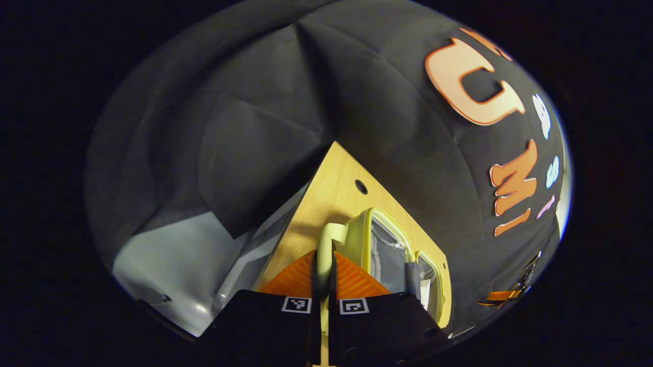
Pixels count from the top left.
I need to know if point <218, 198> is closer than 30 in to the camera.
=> yes
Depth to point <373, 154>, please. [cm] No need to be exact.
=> 55 cm
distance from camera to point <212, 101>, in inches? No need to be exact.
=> 12 in
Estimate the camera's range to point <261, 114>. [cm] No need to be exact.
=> 42 cm
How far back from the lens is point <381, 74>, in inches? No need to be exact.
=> 13 in
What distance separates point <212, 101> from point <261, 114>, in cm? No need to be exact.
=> 16 cm
